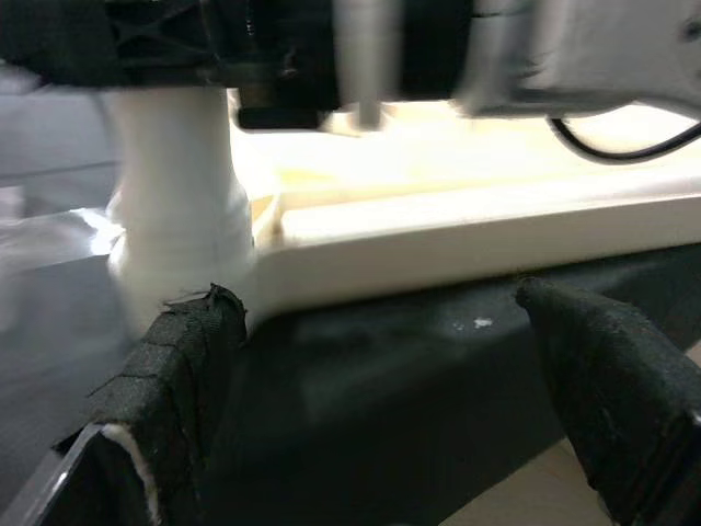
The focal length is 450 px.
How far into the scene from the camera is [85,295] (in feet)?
0.666

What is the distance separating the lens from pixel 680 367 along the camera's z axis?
0.065 metres

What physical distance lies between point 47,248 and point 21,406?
110mm

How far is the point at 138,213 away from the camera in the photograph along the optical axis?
0.133 meters

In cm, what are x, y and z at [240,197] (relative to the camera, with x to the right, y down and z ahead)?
(-3.4, -1.9, 13.7)

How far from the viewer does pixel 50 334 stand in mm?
181

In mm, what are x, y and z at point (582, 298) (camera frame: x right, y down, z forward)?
(45, 8, 86)

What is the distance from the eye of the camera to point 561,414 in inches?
3.34

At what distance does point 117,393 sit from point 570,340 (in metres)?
0.078

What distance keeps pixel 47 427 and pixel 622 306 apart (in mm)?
168

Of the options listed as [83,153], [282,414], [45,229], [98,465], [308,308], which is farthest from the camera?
[83,153]

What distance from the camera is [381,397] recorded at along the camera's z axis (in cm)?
16.7

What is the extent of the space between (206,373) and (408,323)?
0.407ft

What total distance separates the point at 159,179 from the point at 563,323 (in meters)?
0.109

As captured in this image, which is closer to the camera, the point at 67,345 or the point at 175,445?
the point at 175,445

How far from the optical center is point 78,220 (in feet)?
0.851

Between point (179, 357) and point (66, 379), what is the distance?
0.401ft

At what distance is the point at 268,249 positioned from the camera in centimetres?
16.3

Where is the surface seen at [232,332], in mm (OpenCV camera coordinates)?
(-25, 16, 95)

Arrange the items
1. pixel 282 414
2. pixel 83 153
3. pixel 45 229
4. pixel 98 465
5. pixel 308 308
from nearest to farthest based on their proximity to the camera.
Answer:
pixel 98 465 < pixel 282 414 < pixel 308 308 < pixel 45 229 < pixel 83 153

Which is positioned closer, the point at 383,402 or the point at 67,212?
the point at 383,402

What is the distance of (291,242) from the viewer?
0.548 feet

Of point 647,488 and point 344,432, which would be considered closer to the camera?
point 647,488
